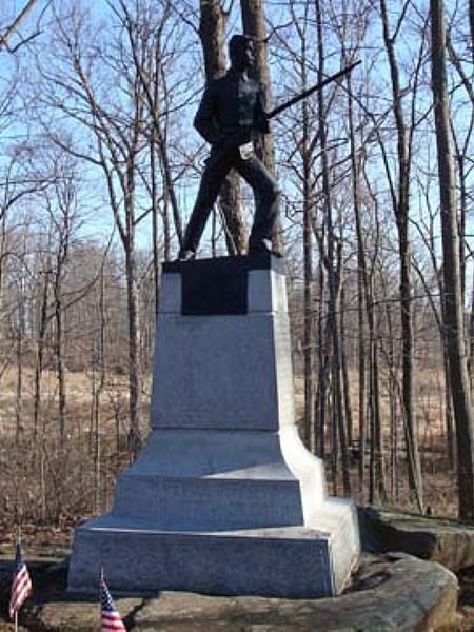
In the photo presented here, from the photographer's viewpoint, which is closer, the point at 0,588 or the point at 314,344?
the point at 0,588

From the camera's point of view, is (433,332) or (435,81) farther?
(433,332)

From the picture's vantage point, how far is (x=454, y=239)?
36.1ft

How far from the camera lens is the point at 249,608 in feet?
15.4

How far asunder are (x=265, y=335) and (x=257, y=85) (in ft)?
6.37

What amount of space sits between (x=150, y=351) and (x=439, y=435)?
1157 centimetres

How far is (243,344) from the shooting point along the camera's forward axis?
19.0 ft

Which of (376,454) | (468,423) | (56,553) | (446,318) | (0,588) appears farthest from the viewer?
(376,454)

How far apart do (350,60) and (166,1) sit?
407cm

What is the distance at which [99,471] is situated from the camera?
47.8 feet

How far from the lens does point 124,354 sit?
21.9 m

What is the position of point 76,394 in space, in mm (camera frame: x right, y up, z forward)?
(-5702, -2785, 28719)

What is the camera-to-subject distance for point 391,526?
6797 millimetres

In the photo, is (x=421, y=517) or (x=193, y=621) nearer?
(x=193, y=621)

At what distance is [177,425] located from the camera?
5.82 metres

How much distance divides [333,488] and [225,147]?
10040 mm

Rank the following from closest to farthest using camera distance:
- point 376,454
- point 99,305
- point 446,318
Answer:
point 446,318, point 376,454, point 99,305

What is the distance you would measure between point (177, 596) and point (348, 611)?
3.47 feet

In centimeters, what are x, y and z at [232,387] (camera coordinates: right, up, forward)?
(-3, -51, 575)

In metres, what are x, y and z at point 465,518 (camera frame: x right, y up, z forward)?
(2.93, -2.60, 10.38)

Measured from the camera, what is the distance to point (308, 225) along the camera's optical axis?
662 inches

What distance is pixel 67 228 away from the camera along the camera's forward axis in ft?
76.0

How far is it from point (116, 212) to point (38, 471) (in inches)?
431
